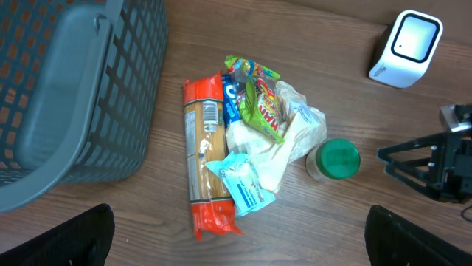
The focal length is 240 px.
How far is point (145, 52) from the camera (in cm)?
36.0
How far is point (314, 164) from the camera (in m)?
0.41
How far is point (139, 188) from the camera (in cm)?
44.7
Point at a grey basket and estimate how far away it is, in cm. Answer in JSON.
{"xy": [92, 76], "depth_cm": 20.5}
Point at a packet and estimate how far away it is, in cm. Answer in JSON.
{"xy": [233, 169], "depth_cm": 39.3}
